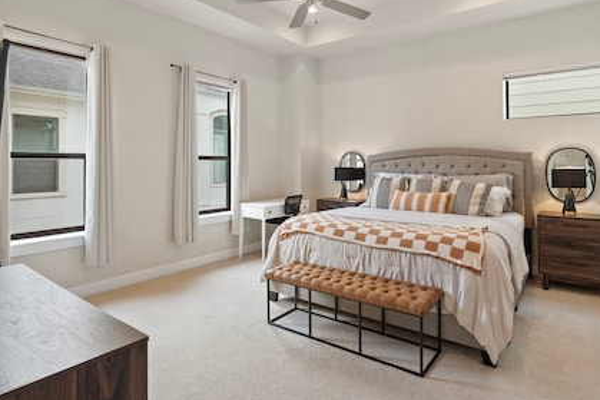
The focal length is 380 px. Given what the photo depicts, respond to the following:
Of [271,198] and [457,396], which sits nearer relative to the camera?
[457,396]

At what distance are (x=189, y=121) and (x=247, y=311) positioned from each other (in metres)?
2.25

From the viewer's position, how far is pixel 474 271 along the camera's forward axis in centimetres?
235

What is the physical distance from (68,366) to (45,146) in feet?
10.2

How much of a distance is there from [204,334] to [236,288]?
0.99 metres

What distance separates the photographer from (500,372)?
230 centimetres

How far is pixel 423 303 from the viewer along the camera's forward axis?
7.44ft

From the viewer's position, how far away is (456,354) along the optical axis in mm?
2531

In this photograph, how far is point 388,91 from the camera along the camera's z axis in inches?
200

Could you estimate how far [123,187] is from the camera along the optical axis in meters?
3.94

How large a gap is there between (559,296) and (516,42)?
2760 millimetres

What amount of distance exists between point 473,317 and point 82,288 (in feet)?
11.2

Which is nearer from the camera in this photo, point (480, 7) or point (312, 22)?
point (480, 7)

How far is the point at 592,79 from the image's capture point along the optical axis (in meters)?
3.74

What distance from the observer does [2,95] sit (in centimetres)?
104

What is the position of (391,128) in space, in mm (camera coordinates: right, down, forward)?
(1282, -1004, 5104)

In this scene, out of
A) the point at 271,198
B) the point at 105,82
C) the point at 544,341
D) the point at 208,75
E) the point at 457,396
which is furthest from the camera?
the point at 271,198

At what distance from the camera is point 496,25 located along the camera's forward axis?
13.7ft

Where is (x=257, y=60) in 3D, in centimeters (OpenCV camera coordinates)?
(-59, -197, 523)

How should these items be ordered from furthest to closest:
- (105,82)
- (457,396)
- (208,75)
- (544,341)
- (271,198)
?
(271,198) > (208,75) > (105,82) > (544,341) > (457,396)

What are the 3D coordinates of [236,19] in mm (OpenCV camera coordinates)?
(-700, -2045, 4160)

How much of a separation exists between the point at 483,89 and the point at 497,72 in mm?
240

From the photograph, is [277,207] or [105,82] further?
[277,207]
